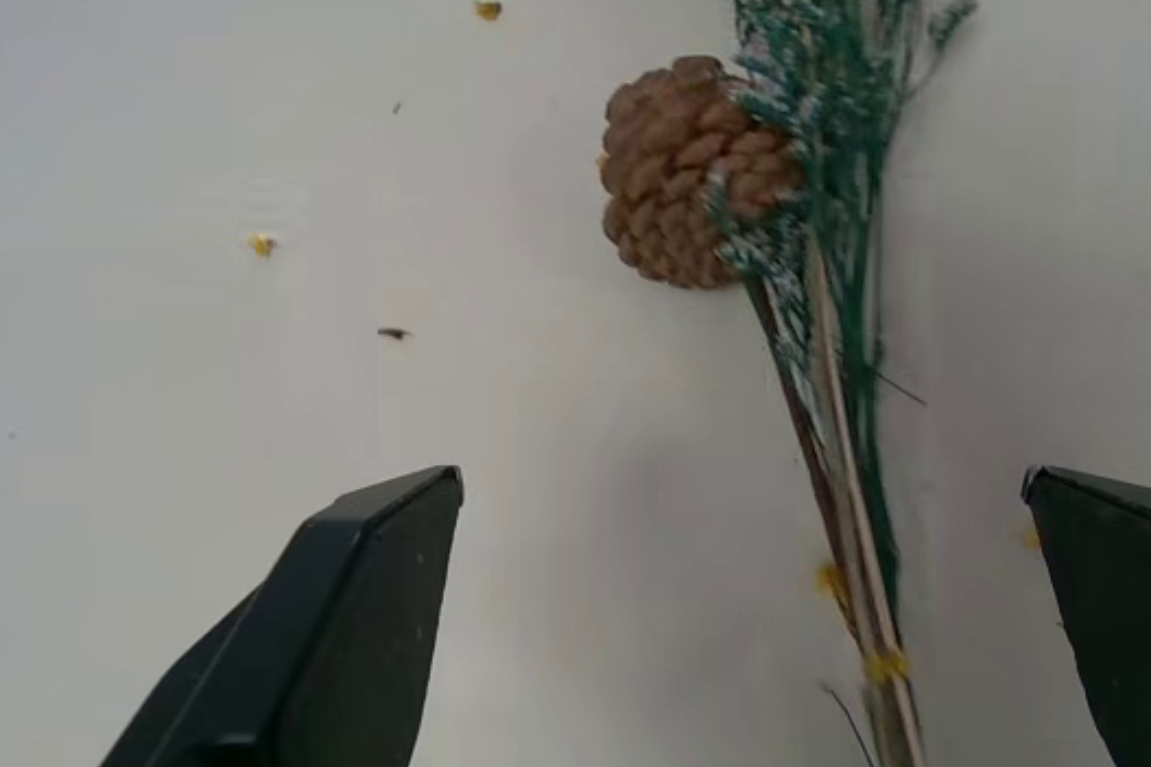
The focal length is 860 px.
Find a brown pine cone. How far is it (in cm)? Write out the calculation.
Pixel: (680, 130)
Opposite edges: (625, 263), (733, 98)
Apparent size = sqrt((733 - 625)^2 + (263 - 98)^2) = 197 px
True size: about 3.7 cm
Distance from the camera = focal length * true size / apparent size = 860 * 3.7 / 197 = 16.2 cm
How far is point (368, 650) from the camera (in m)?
0.072
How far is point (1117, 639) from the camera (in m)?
0.084
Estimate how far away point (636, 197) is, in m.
0.159
